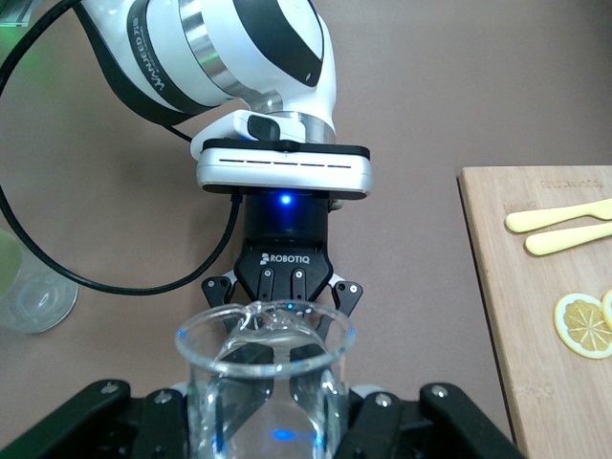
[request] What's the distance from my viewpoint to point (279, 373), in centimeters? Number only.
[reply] 11
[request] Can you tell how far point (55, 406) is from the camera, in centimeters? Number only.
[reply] 33
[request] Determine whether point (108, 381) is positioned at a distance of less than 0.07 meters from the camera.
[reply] no
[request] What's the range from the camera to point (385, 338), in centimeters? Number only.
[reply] 36
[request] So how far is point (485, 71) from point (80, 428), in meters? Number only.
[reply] 0.59
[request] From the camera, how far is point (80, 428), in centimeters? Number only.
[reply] 9
